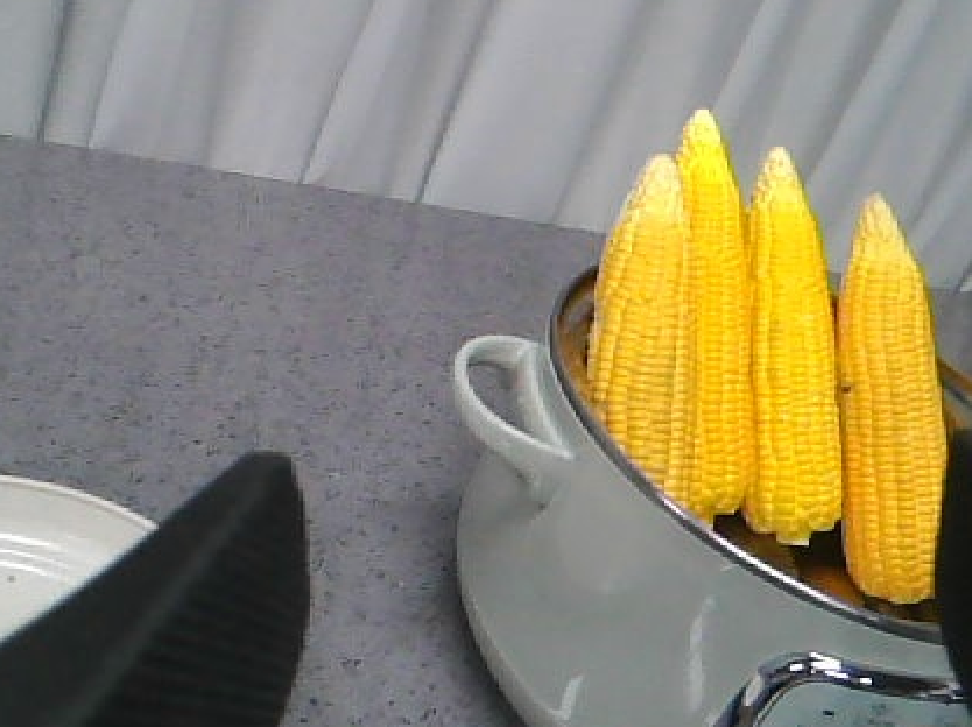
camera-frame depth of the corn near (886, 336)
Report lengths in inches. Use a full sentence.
The depth at the corn near (886, 336) is 20.3 inches.
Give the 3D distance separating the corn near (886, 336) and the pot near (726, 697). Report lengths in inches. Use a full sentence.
Measured point to point, the corn near (886, 336) and the pot near (726, 697) are 7.6 inches apart.
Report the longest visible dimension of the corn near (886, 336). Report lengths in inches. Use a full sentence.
Physically, the corn near (886, 336) is about 7.0 inches in length.
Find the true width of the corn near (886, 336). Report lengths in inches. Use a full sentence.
The corn near (886, 336) measures 1.7 inches across.
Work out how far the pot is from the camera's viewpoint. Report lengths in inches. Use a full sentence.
From the viewpoint of this photo, the pot is 14.9 inches away.
